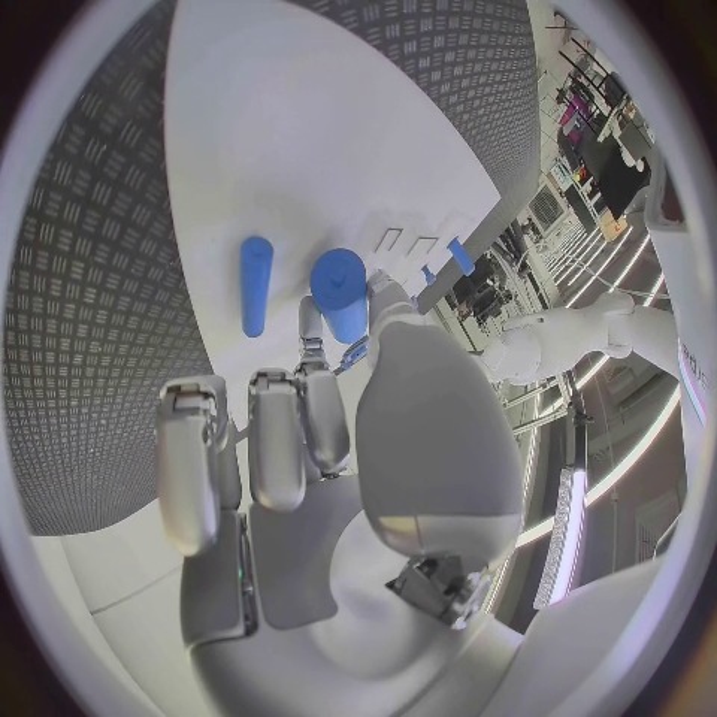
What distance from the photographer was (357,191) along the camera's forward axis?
96 mm

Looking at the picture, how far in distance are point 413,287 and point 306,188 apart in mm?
250

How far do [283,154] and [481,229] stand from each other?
41.3cm

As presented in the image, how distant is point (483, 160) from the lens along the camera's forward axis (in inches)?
5.30

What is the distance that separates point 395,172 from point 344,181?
0.036 meters

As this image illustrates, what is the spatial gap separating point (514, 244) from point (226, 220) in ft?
2.961

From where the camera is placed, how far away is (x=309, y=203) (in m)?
0.085

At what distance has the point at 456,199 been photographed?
6.39 inches

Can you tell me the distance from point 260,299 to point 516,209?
0.637m

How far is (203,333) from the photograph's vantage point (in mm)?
100

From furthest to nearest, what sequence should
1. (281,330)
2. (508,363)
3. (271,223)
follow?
1. (508,363)
2. (281,330)
3. (271,223)

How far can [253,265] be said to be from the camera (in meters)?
0.074

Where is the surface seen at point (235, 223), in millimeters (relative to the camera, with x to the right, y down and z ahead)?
(-48, -44, 68)

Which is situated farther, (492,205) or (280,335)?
(492,205)

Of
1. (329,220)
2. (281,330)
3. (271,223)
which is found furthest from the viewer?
(281,330)

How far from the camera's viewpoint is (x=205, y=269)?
73 millimetres

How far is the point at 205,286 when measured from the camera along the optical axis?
0.079 metres

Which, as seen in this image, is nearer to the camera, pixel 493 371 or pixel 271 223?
pixel 271 223

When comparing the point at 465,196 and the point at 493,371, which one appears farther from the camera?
the point at 493,371

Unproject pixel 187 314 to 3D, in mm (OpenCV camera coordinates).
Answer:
(-88, -19, 86)

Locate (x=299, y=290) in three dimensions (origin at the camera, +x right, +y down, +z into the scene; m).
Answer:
(-0.036, -0.037, 0.134)

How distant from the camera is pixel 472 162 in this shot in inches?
5.00

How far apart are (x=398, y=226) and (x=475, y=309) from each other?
85.08 inches
